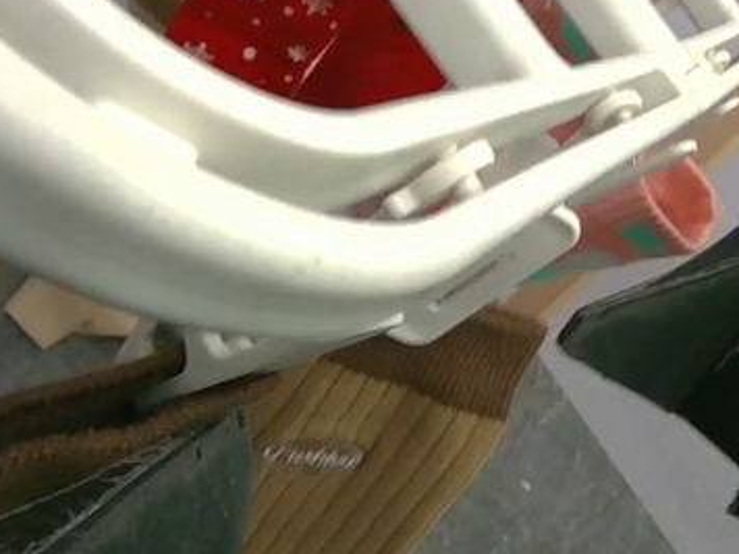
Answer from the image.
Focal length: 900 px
Judging from the image, how far is the surface at (x=731, y=409) from the surface at (x=279, y=519)? Roughly is fine.
15 cm
Could you estimate how far the surface at (x=522, y=523) is from the camera? Roughly is fine.
75 cm
Which object lies further away from the lens, the surface at (x=642, y=482) or the surface at (x=731, y=409)?
the surface at (x=642, y=482)
How far would I have to move to get from the surface at (x=522, y=523) to the surface at (x=642, y=482) in a straight line? Roughly is fine.
21 cm
Does the surface at (x=657, y=370) or the surface at (x=223, y=459) sit farther from the camera?
the surface at (x=657, y=370)
Work out how far the surface at (x=223, y=459) is from the surface at (x=657, y=370). Roughly is fine.
17 cm
What's the distance from my viewpoint to the surface at (x=279, y=519)? Roughly is fine.
24 cm
